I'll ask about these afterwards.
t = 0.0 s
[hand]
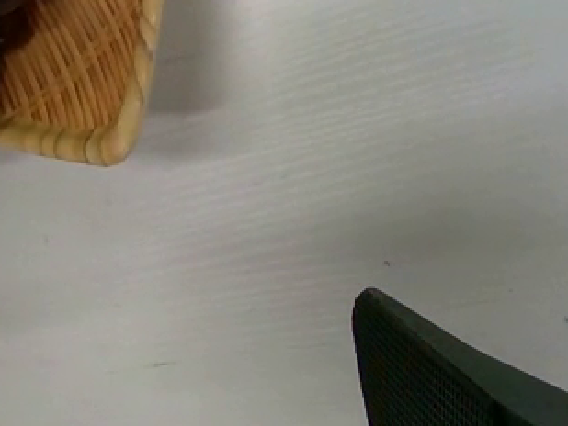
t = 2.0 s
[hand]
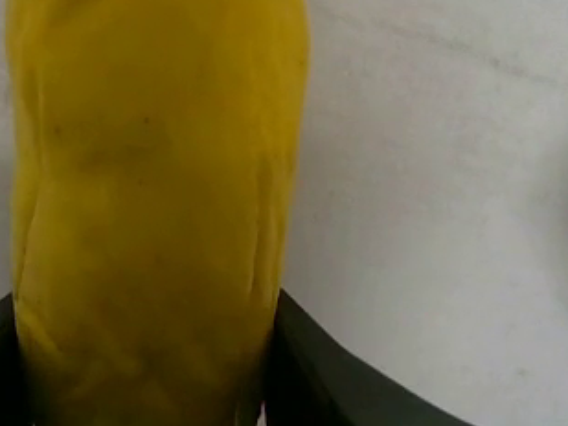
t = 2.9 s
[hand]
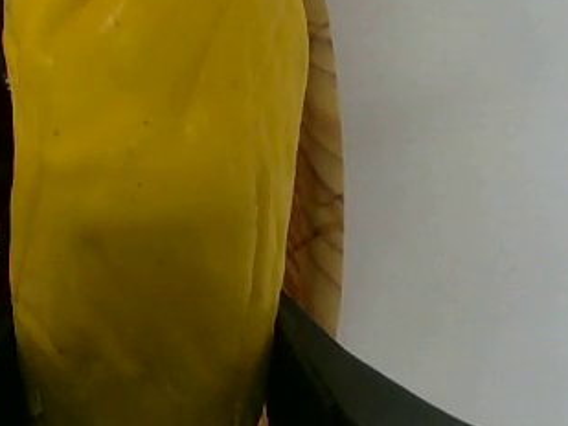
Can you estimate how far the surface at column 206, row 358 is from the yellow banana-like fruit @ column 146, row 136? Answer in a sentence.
As the crow flies, the yellow banana-like fruit @ column 146, row 136 to the surface at column 206, row 358 is 0.035 m.
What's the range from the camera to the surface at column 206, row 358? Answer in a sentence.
From the viewpoint of this photo, the surface at column 206, row 358 is 0.108 m away.
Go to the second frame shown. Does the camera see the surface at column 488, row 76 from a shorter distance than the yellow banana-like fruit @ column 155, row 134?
no
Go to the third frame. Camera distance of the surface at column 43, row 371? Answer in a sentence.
The surface at column 43, row 371 lies at roughly 0.108 m from the camera.
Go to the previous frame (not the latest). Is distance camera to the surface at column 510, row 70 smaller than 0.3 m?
yes
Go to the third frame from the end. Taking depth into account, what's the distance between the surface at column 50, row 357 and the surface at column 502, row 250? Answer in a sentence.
The 3D distance between the surface at column 50, row 357 and the surface at column 502, row 250 comes to 0.208 m.
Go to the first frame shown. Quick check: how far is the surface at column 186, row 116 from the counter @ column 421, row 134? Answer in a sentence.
distance from the surface at column 186, row 116 to the counter @ column 421, row 134 is roughly 0.091 m
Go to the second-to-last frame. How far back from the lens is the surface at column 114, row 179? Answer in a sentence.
The picture puts the surface at column 114, row 179 at a depth of 0.094 m.
